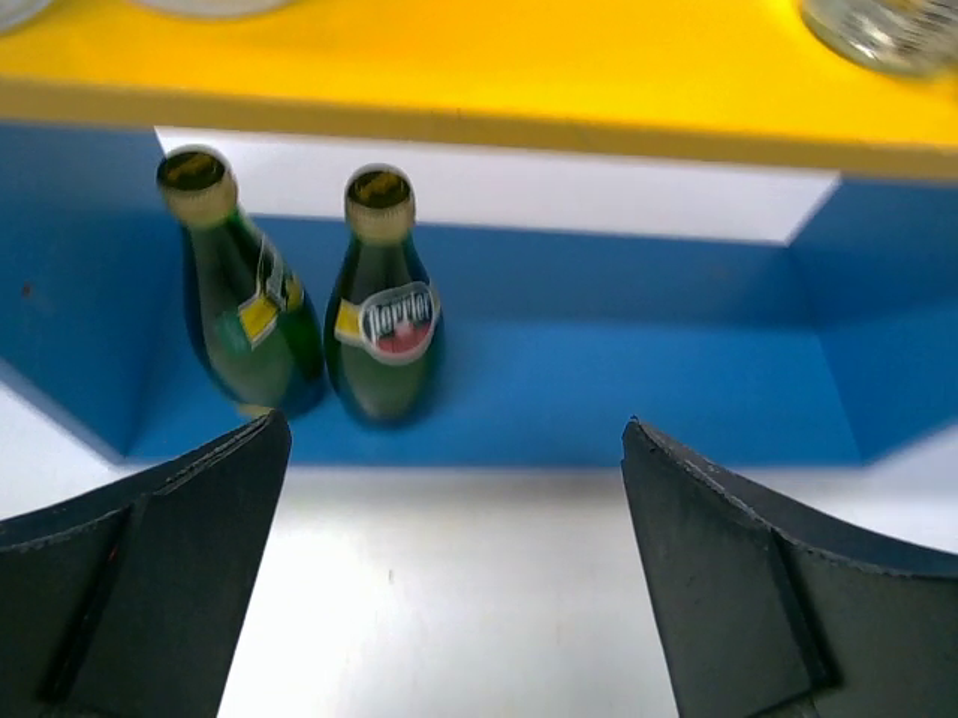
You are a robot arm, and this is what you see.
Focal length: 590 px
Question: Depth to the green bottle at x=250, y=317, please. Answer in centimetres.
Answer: approx. 27.7 centimetres

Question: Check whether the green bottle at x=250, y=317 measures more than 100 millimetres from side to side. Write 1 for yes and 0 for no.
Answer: 0

